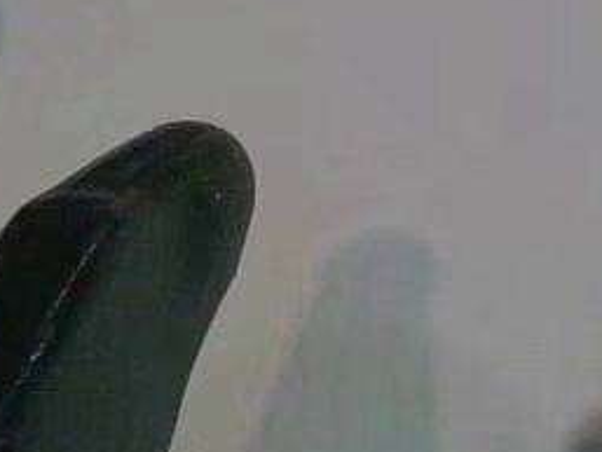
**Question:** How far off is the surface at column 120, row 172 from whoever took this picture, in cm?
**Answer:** 8.5 cm

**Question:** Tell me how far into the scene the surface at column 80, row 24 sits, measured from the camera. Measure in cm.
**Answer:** 18.8 cm

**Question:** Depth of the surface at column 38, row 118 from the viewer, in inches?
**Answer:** 6.7 in

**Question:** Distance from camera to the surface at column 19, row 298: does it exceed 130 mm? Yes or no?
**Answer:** No

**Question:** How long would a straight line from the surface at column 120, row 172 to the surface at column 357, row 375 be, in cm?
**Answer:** 5.3 cm

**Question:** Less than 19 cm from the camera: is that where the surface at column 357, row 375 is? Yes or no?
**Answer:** Yes

